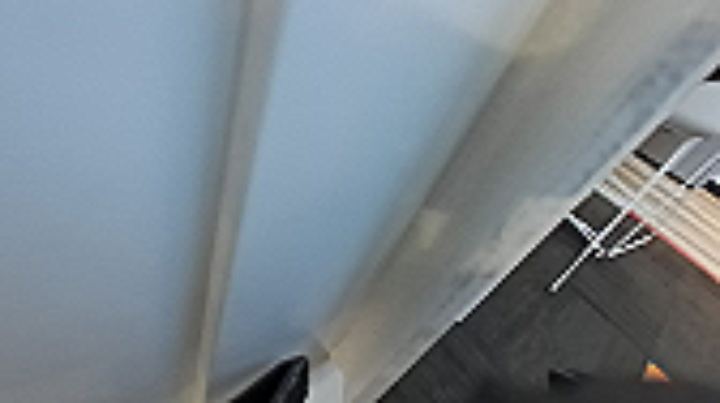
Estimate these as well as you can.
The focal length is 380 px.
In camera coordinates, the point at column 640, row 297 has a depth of 1.737 meters.
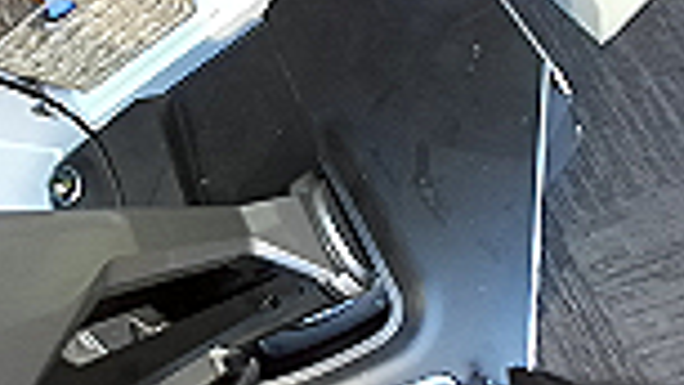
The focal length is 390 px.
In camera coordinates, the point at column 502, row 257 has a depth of 0.365 meters.
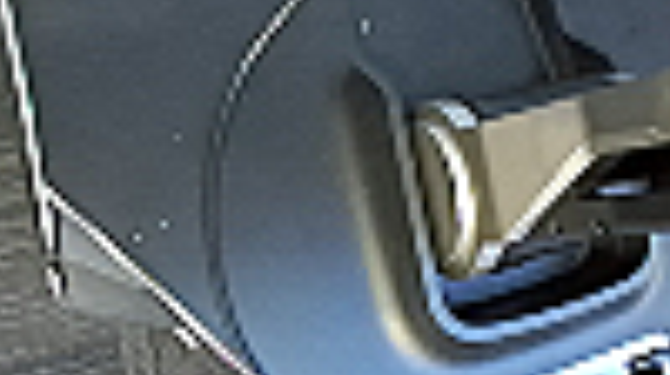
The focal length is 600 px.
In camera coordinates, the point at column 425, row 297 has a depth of 0.410 meters.
